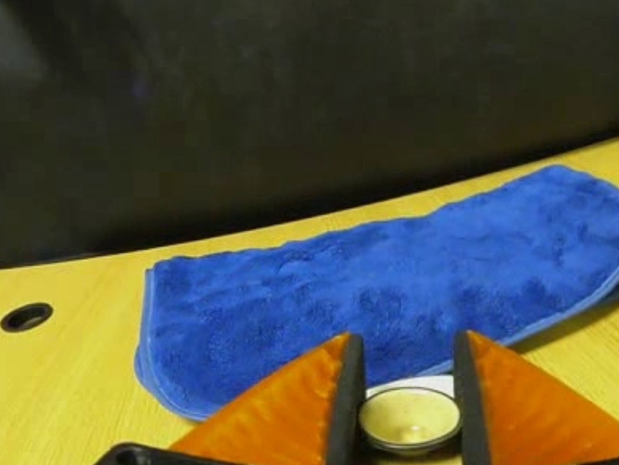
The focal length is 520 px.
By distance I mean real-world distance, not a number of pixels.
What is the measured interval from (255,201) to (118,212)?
0.465ft

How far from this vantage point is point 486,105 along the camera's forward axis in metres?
0.444

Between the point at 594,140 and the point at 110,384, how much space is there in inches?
20.03

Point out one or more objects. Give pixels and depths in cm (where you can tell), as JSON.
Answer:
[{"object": "towel", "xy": [403, 276], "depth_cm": 27.3}, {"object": "lid", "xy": [411, 421]}]

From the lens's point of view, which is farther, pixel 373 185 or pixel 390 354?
pixel 373 185

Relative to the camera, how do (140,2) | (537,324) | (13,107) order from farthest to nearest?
(13,107)
(140,2)
(537,324)

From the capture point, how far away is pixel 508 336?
223mm

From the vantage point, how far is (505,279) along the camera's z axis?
24.8cm

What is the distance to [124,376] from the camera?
29.0 cm

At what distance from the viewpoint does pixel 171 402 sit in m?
0.234

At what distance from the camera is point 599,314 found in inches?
9.13

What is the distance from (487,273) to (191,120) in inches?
12.13

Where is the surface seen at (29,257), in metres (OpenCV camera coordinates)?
(-0.315, 0.049, 0.514)

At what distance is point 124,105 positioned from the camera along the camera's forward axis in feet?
1.427

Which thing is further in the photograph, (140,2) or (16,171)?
(16,171)

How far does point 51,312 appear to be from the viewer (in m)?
0.393

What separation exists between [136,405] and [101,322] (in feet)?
0.410

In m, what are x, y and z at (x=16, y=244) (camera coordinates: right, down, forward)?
(-0.327, 0.035, 0.504)
